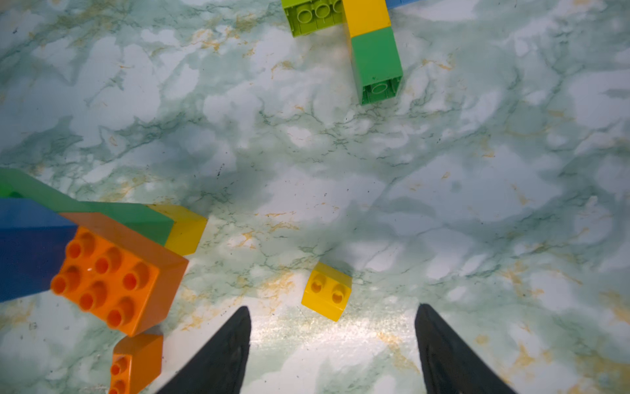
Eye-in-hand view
[request] If the orange brick near (121, 274) were pushed to the right in the image, would it end up nearer the photo's centre?
[reply] yes
[request] If y grows downward from the top of the photo, does the long green brick near (377, 67) have a smaller y than the yellow brick near (329, 286)?
[reply] yes
[request] If the camera image is displayed rotated a half-turn, which side, right or left, would the orange brick near (121, 274) be on relative to the long green brick near (377, 67)?
[reply] right
[request] Adding atmospheric haze in post, where far objects fade toward gray, which of the long green brick near (377, 67) or the orange brick near (121, 274) would keep more of its original color?
[reply] the orange brick
[request] Suppose a depth sensor read the orange brick near (121, 274) as exactly as far away as the yellow brick near (329, 286), and the reading for the yellow brick near (329, 286) was accurate. Was the reading for the orange brick near (121, 274) too low or too high?
[reply] too high
